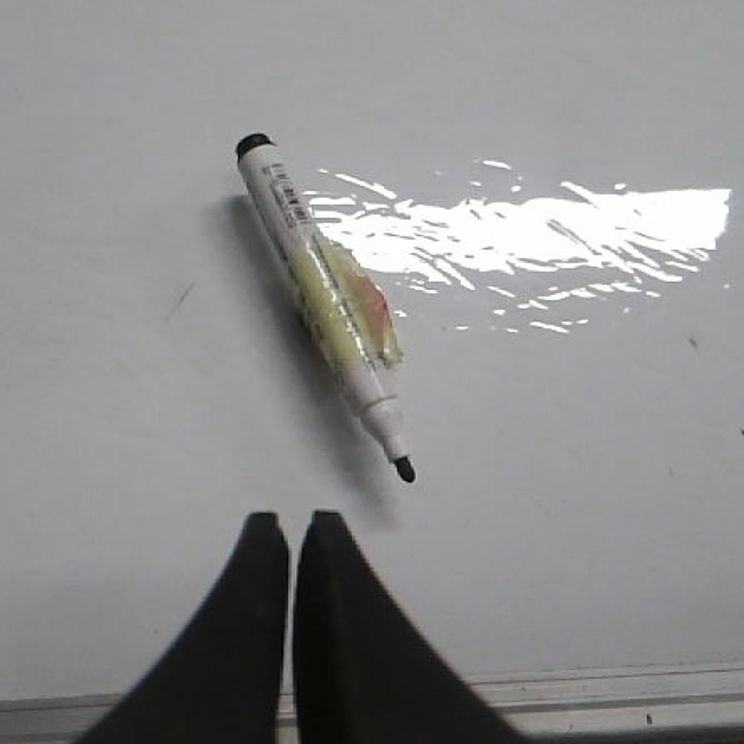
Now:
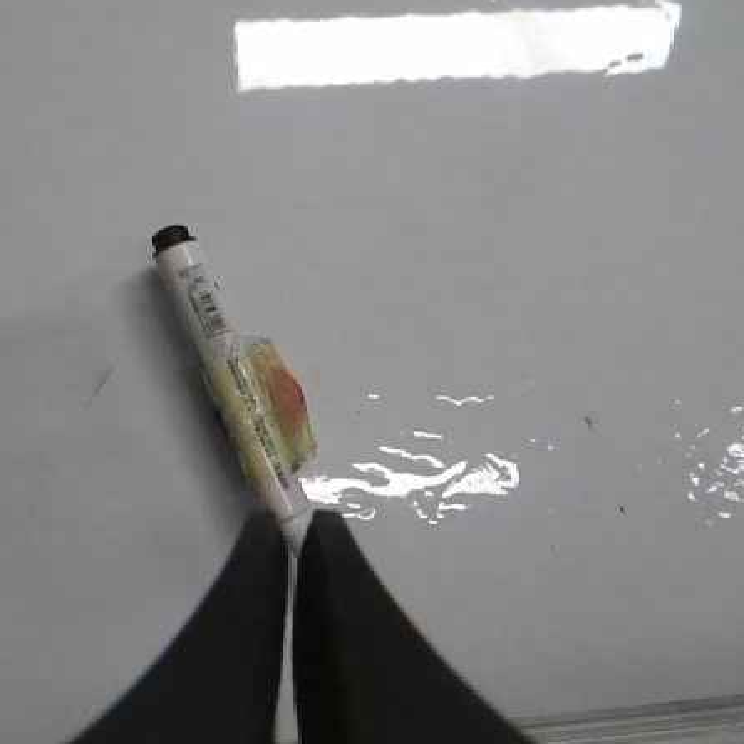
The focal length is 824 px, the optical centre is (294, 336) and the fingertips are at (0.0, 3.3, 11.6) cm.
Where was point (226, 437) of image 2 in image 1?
[308, 340]
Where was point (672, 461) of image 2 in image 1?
out of view
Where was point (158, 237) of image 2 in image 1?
[240, 145]
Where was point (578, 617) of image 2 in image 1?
[709, 548]
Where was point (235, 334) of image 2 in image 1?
[317, 228]
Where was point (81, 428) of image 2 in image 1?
[161, 338]
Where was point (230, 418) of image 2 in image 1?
[313, 303]
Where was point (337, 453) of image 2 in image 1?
[424, 366]
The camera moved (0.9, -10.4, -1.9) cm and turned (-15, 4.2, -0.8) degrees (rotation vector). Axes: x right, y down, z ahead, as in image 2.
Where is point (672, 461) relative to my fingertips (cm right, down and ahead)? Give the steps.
Same point in image 1: out of view, so can't triangulate
Estimated depth ≈ 31.0 cm
Right of the camera ≈ 14.1 cm
Down from the camera ≈ 4.6 cm
From the fingertips = (right, down, depth) − fingertips = (14.1, 4.6, 31.0) − (0.0, 3.3, 11.6) = (14.1, 1.3, 19.4) cm
If I closed now, would that point be between the fingertips? no
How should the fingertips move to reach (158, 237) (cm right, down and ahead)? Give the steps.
Same point in image 1: (240, 145)
Lens distortion: small
Without the rotation = (240, 145) rotated by (15, -4.2, 0.8) degrees = (174, -107)
Parallax in y = -107 − 237 = -344 px
Pixels from centre = -107 − 336 = -443 px
Depth = (focal length × move down − pixels from centre × move ahead) / parallax = (824 × (-10.4) − (-443) × (-1.9)) / (-344) = (-8569.6 − 841.7) / (-344) = -9411.3 / (-344) = 27.4 cm
Right of the camera = (x − centre x) × depth / focal length = (158 − 294) × 27.4 / 824 = -4.5 cm
Down from the camera = (y − centre y) × depth / focal length = (237 − 336) × 27.4 / 824 = -3.3 cm
From the fingertips = (right, down, depth) − fingertips = (-4.5, -3.3, 27.4) − (0.0, 3.3, 11.6) = (-4.5, -6.6, 15.8) cm
If I closed now, would that point be between the fingertips? no
